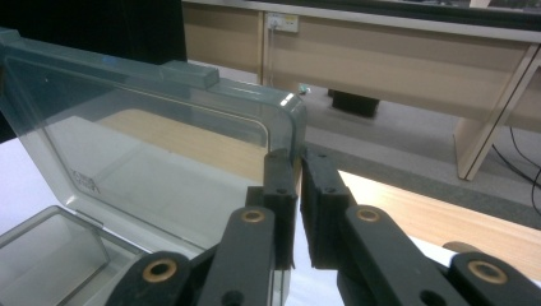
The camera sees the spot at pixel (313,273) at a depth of 23 centimetres.
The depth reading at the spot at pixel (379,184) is 36 centimetres.
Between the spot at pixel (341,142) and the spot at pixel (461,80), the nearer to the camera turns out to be the spot at pixel (461,80).
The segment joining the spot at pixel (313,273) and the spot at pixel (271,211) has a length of 18 centimetres.
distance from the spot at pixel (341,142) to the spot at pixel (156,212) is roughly 156 centimetres
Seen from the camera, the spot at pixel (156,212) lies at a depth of 20 centimetres.
